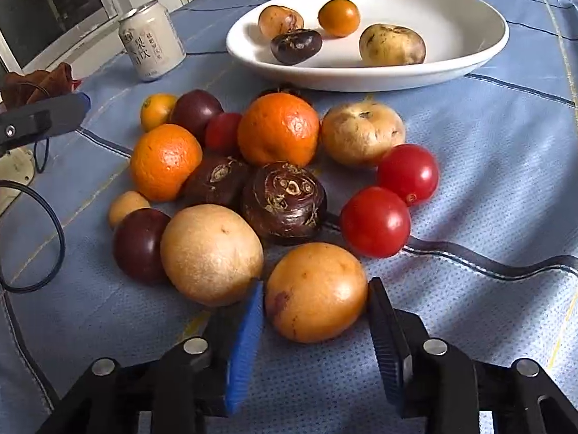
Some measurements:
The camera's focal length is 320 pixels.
depth of the orange-yellow fruit at (315, 293)
[millimetres]
It's roughly 107 mm from the lens.
Determine whether the orange-yellow fruit at (315, 293) is wider than 20 mm. True or false?
true
